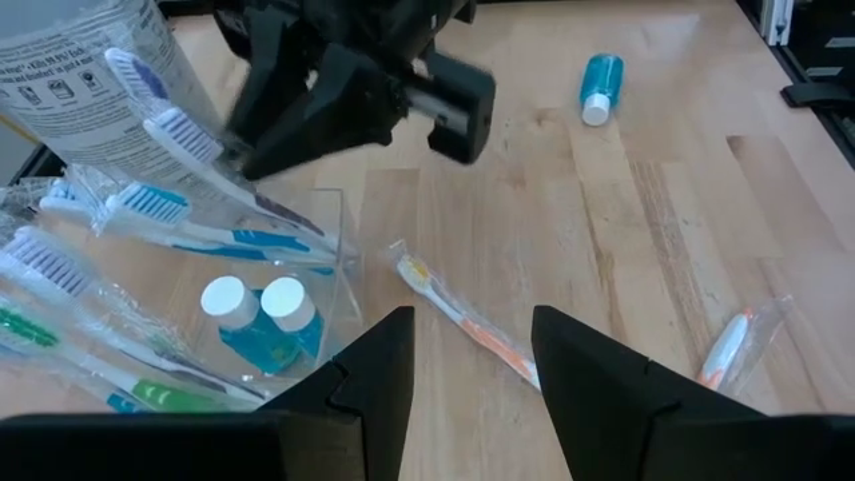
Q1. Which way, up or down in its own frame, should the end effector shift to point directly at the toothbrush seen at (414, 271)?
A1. The gripper should go down.

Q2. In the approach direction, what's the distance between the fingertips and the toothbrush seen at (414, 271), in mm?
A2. 197mm in the pointing direction.

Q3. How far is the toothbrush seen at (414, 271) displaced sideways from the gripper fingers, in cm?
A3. Probably 2.3cm left.

